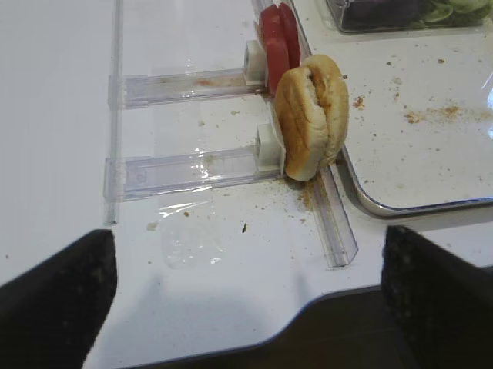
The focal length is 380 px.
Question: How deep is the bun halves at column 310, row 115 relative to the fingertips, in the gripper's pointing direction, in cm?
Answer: 15.1

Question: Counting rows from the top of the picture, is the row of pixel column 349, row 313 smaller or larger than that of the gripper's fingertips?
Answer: larger

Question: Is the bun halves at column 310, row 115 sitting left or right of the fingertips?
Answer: right

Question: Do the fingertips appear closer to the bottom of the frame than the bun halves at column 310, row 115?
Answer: yes

